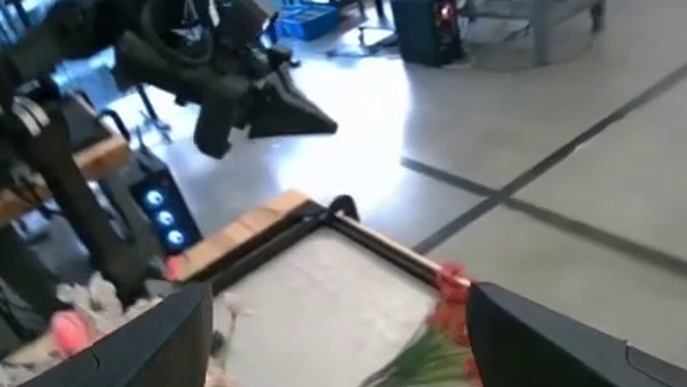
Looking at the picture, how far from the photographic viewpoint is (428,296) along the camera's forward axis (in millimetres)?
741

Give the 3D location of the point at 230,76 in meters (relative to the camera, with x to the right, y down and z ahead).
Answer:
(-0.093, -0.095, 0.420)

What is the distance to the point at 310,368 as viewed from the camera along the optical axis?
26.51 inches

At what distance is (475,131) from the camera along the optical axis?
273.5cm

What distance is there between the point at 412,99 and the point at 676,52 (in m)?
1.42

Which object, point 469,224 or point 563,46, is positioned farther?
point 563,46

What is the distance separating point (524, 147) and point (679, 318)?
111.8cm

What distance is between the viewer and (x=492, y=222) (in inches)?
83.39

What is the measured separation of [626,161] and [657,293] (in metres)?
0.76

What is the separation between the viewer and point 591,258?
185.1 cm

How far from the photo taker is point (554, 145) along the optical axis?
97.73 inches

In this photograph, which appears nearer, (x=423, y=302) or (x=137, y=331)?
(x=137, y=331)

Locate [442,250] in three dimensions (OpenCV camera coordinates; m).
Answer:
(0.385, 0.228, 2.046)

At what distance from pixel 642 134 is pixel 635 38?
3.663 ft

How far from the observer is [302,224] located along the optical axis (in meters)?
0.93

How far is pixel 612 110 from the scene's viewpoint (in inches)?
103.01

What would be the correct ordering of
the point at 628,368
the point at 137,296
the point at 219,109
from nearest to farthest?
the point at 628,368
the point at 219,109
the point at 137,296

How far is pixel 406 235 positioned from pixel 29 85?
1.75 metres

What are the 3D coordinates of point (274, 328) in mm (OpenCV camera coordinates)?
(-104, 201, 752)

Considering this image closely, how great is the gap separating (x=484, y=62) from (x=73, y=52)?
324.1 cm

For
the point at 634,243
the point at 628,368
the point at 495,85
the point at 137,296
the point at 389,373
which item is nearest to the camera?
the point at 628,368

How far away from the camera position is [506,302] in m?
0.10

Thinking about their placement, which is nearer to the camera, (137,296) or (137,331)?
(137,331)
